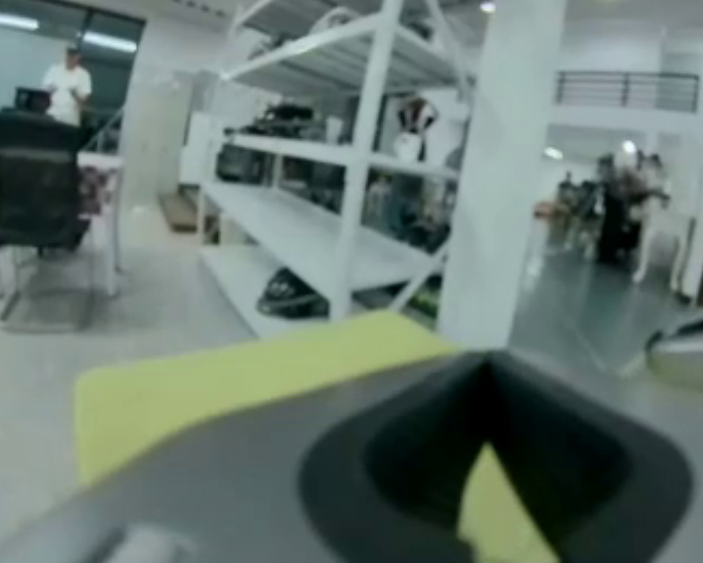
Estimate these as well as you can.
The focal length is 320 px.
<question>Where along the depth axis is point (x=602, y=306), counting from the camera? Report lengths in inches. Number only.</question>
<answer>72.5</answer>
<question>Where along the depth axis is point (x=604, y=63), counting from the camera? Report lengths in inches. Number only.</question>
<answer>162.8</answer>
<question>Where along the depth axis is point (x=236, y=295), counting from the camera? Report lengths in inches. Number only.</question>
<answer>77.2</answer>
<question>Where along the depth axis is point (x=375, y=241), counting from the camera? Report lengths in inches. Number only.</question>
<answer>63.2</answer>
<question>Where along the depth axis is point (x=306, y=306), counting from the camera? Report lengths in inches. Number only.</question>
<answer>68.3</answer>
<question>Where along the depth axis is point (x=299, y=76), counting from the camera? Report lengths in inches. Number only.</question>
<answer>67.2</answer>
